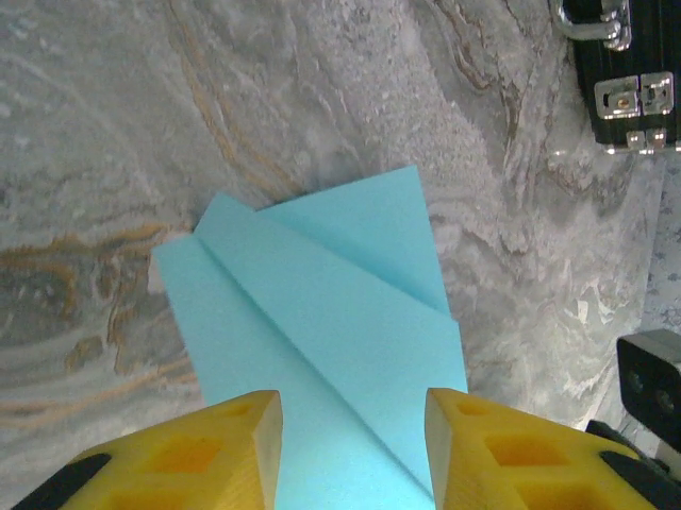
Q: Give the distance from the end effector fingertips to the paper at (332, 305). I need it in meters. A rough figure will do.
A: roughly 0.05 m
